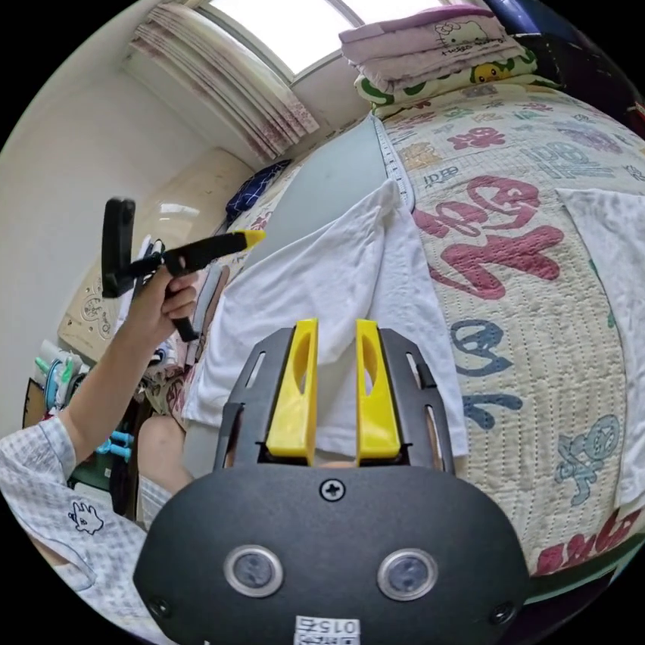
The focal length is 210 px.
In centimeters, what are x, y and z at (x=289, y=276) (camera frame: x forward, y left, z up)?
(38.9, 6.2, 8.5)

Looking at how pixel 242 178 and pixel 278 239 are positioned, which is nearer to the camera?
pixel 278 239

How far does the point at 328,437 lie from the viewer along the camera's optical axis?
0.198 meters

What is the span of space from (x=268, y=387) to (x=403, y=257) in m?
0.243

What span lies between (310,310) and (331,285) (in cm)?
4.6

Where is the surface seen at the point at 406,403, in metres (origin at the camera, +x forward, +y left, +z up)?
(0.069, -0.030, -0.029)

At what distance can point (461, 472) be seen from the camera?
126 millimetres

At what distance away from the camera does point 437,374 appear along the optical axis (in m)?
0.175

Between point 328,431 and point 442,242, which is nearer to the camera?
point 328,431

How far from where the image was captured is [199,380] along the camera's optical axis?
18.14 inches

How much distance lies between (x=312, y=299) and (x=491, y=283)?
238 millimetres

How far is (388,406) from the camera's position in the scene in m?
0.069

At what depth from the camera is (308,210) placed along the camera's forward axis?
0.549m

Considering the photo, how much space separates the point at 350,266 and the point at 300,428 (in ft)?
0.842

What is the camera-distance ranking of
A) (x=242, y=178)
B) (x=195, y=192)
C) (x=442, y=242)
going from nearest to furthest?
(x=442, y=242), (x=195, y=192), (x=242, y=178)

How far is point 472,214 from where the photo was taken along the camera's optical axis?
0.239m

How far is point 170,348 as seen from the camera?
514 millimetres

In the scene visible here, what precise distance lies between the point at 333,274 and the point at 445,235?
173 mm

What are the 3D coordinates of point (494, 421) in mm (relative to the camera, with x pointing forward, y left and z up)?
(130, -143, -82)

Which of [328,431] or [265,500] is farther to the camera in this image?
[328,431]

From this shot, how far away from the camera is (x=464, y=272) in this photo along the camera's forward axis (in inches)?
8.54

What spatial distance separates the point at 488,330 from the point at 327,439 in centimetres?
19.6

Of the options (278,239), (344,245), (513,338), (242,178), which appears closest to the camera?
(513,338)
